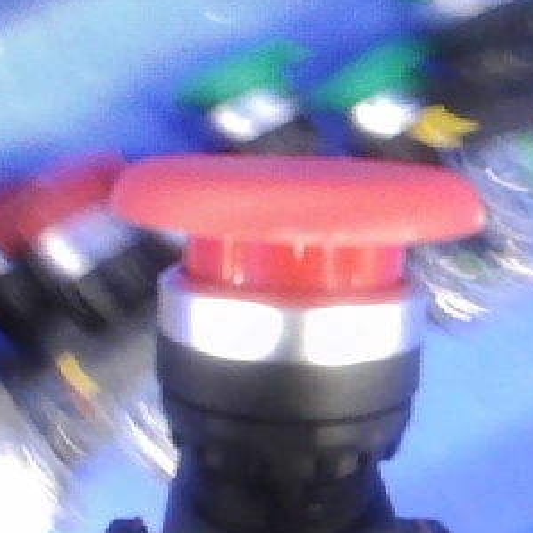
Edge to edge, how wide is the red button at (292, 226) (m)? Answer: Just about 0.014 metres.
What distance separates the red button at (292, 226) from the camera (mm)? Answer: Looks like 80 millimetres.
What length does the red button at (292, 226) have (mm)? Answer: Around 34 millimetres, longest side.
